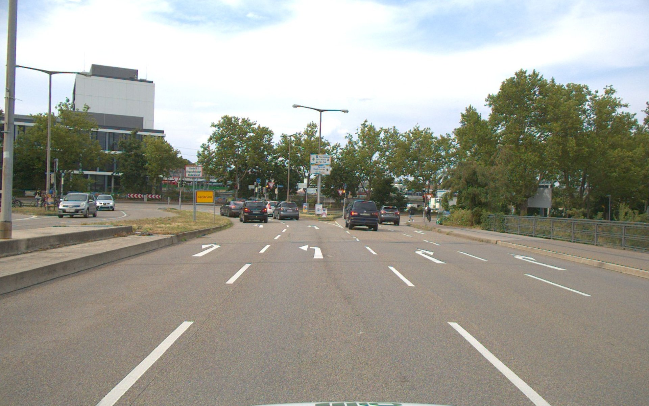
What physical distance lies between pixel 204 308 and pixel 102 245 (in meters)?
7.41

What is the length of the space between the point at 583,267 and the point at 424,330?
1041 cm

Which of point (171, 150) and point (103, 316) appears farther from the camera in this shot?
point (171, 150)

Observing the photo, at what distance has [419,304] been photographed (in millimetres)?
8049

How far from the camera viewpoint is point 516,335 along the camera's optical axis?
6.38m

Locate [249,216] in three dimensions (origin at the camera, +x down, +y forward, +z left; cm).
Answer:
(110, 3898, 573)

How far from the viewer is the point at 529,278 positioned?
11792mm

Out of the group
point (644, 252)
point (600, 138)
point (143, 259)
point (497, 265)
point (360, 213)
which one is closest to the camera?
point (143, 259)

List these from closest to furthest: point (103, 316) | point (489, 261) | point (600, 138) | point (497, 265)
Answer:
point (103, 316) → point (497, 265) → point (489, 261) → point (600, 138)

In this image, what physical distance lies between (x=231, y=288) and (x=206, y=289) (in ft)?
1.32

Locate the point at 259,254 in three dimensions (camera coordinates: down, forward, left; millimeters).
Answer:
(1434, 14894, 1923)

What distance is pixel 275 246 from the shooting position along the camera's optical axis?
18104mm

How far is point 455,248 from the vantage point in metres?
19.7

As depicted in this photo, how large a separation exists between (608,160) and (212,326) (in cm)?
8029

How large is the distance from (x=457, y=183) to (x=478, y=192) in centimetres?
201

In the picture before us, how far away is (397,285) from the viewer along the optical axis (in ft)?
32.0

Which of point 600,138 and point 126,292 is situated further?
point 600,138

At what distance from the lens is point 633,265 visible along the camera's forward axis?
14.5 m

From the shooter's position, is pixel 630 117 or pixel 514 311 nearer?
pixel 514 311

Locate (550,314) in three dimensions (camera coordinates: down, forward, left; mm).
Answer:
(1570, 7815, -3153)

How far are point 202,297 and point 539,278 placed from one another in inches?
298

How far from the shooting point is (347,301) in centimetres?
810

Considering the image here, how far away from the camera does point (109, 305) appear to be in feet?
25.0
